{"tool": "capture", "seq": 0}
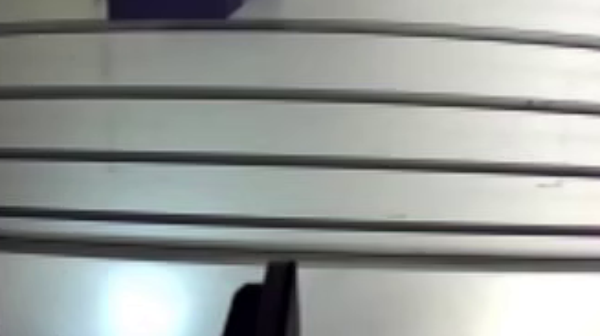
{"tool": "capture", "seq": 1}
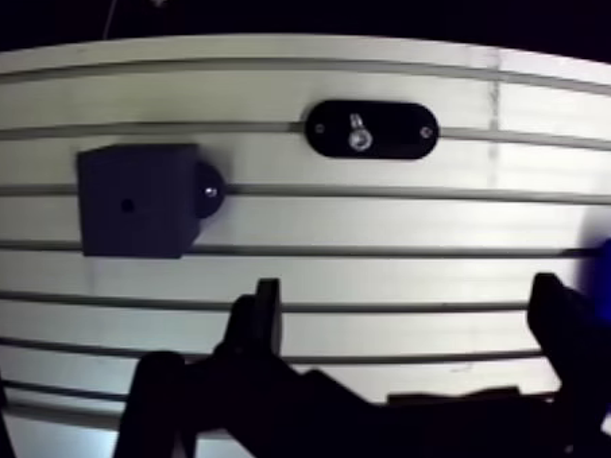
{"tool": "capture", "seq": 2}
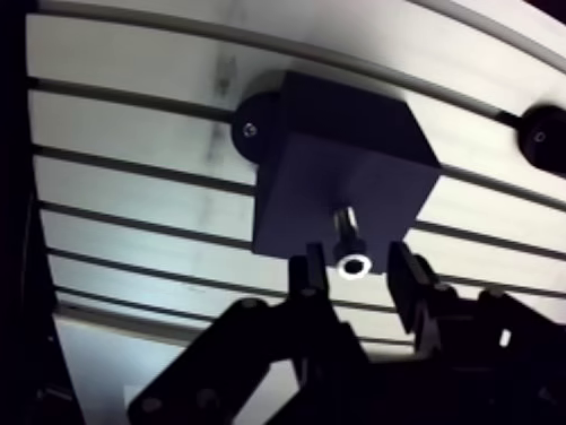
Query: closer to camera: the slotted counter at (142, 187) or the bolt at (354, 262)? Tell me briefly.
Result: The bolt is closer.
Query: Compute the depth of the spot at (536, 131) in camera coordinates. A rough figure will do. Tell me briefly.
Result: Roughly 0.24 meters.
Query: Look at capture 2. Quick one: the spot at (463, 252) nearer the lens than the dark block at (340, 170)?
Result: no
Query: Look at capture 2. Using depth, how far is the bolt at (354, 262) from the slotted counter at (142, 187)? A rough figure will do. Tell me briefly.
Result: They're about 0.16 meters apart.
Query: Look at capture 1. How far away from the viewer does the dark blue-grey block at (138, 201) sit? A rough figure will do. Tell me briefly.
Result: About 0.34 meters from the camera.
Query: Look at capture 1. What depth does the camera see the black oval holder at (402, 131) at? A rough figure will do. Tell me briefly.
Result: 0.39 meters, roughly.
